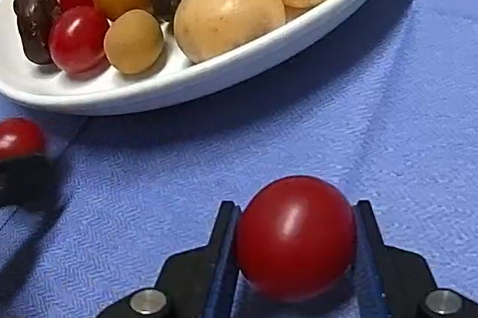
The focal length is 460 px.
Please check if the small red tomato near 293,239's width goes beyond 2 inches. no
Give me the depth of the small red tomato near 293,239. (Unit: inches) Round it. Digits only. 4
